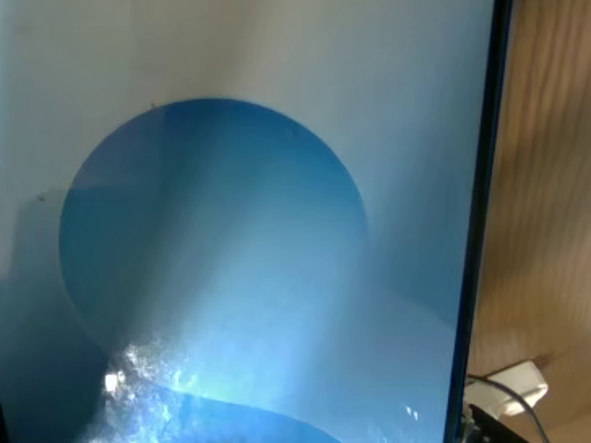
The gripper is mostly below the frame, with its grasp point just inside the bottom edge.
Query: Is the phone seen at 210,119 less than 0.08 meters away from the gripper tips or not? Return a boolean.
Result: True
